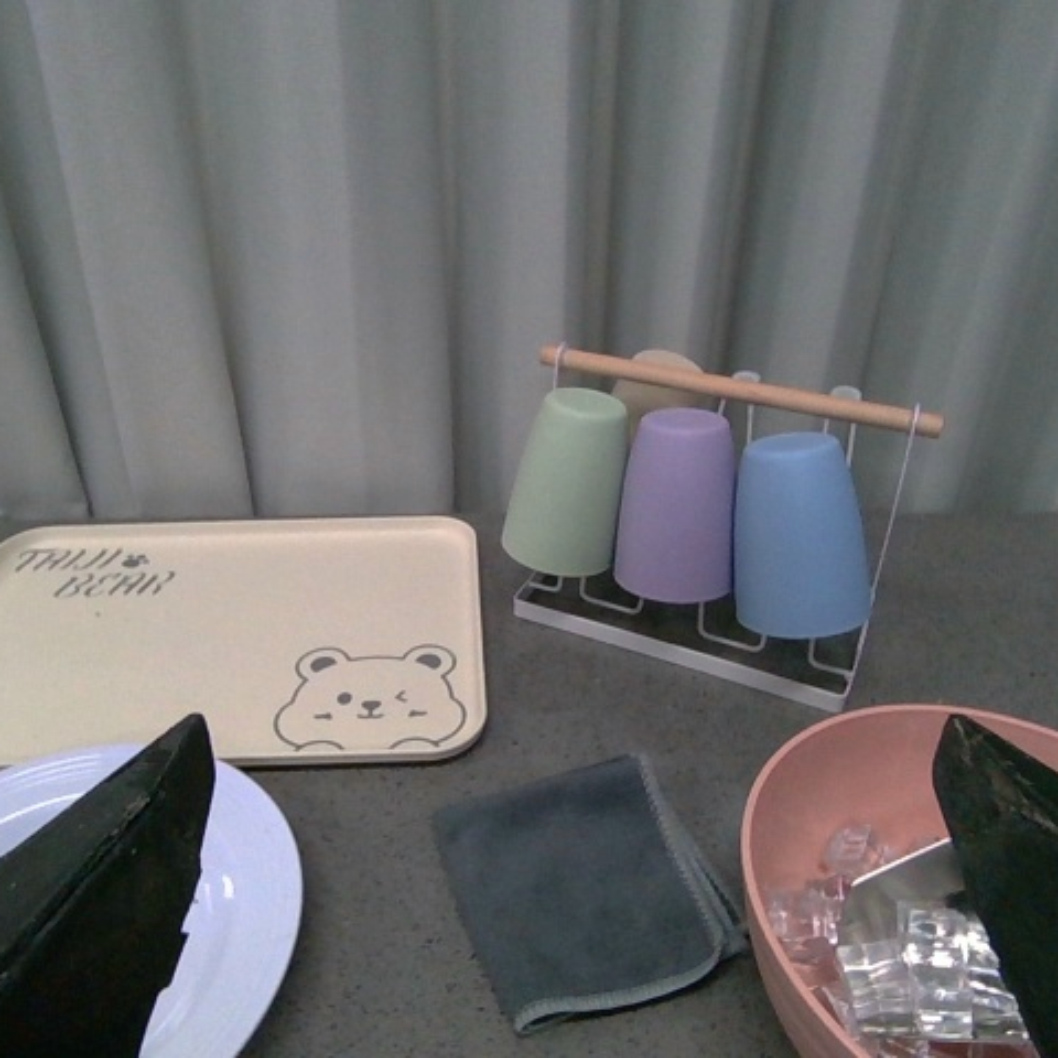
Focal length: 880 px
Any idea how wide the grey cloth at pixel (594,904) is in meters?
0.121 m

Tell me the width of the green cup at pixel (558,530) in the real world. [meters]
0.069 m

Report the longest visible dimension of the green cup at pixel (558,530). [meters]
0.121 m

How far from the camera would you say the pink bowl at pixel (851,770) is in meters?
0.404 m

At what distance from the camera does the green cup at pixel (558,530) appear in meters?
0.574 m

